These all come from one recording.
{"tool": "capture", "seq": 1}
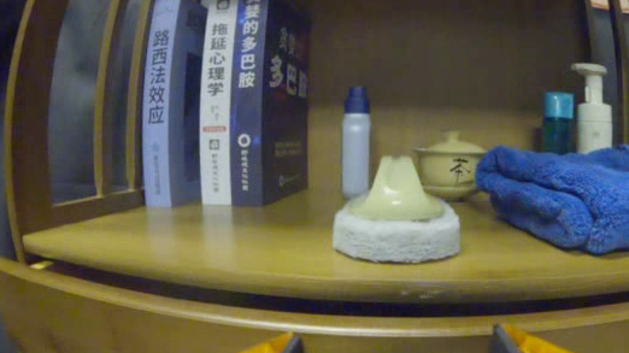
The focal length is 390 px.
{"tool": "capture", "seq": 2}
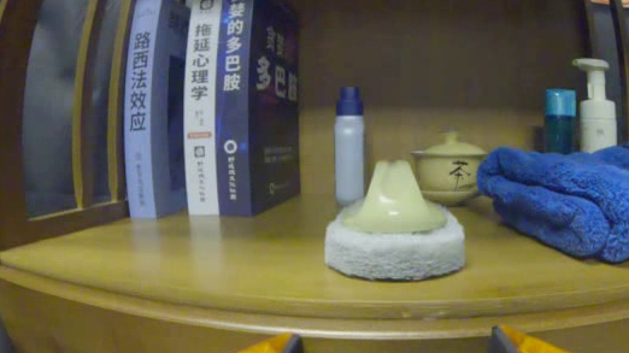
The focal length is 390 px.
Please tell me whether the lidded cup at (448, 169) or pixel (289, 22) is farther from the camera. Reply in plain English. Pixel (289, 22), by depth.
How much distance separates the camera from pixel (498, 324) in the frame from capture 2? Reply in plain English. 13.2 centimetres.
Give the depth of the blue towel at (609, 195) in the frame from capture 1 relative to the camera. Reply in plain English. It's roughly 17.1 centimetres from the lens.
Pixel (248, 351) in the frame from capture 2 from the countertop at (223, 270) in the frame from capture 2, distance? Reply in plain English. 7.9 centimetres or so.
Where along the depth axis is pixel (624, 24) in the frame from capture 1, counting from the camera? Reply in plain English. Maybe 33.4 centimetres.
